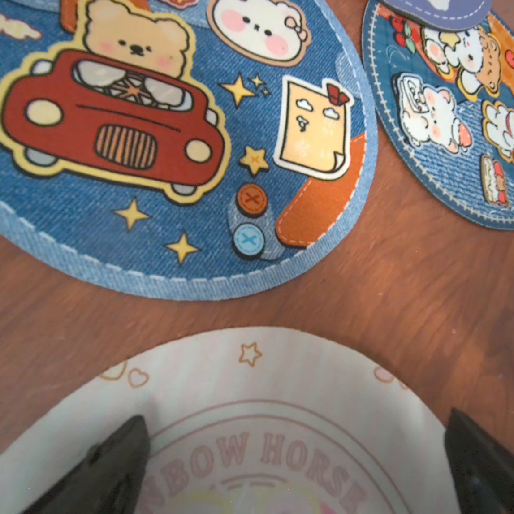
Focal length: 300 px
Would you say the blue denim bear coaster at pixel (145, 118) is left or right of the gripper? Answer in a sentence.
I'm going with left.
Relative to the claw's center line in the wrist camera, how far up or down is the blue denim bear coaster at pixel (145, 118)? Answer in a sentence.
Offset is 3.1 in up.
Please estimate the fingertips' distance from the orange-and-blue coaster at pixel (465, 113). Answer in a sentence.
The orange-and-blue coaster at pixel (465, 113) is 7.5 in away.
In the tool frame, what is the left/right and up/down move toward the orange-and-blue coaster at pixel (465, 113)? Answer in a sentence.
Aligning the claw with the orange-and-blue coaster at pixel (465, 113) in the tool frame takes 4.1 in right and 2.9 in up.
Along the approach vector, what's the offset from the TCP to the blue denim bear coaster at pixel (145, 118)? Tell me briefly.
2.3 in.
